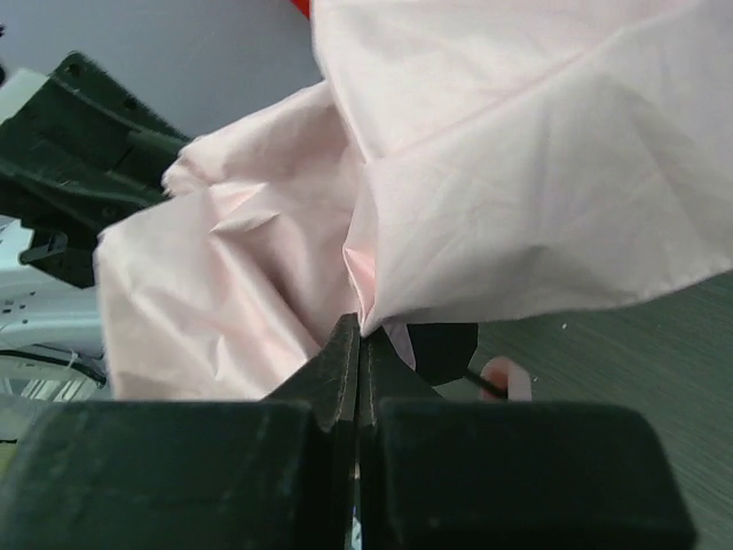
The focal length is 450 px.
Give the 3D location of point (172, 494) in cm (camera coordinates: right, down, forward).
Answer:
(-1.3, 1.5, 3.0)

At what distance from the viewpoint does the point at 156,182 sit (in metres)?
0.266

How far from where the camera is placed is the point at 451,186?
11.7 centimetres

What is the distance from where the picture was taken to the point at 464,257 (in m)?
0.115

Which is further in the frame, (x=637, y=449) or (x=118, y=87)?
(x=118, y=87)

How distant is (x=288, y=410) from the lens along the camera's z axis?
3.6 centimetres

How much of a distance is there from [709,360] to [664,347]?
0.110 ft

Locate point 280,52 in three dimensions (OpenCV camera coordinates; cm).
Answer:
(-15.8, -39.8, 79.8)

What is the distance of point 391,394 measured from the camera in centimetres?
8.5

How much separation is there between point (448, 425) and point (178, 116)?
0.814m

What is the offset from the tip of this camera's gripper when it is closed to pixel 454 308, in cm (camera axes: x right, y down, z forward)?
(2.6, -0.9, -2.6)

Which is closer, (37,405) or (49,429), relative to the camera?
(49,429)

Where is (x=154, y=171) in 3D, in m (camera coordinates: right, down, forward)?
(-0.127, -0.061, 0.264)

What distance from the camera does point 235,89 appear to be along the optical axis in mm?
776

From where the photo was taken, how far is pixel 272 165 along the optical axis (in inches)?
7.35

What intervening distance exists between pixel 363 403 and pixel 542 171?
0.240 feet

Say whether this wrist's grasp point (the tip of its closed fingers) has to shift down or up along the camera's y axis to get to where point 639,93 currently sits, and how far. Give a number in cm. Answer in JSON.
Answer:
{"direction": "up", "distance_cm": 6.2}

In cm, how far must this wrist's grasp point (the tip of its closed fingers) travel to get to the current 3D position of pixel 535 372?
35.5

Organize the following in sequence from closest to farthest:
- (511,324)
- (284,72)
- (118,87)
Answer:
(118,87) → (511,324) → (284,72)

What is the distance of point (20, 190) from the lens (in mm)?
296

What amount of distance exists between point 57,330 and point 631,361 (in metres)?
0.598

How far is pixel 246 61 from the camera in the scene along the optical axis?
76.5 centimetres

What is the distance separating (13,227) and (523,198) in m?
0.442

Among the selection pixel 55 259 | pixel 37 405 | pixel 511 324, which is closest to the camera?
pixel 55 259

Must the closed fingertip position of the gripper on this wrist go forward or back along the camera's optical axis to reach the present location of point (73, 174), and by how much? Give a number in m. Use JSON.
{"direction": "forward", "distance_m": 0.080}

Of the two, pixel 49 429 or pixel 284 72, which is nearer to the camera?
pixel 49 429

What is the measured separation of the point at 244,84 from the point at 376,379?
0.806 meters
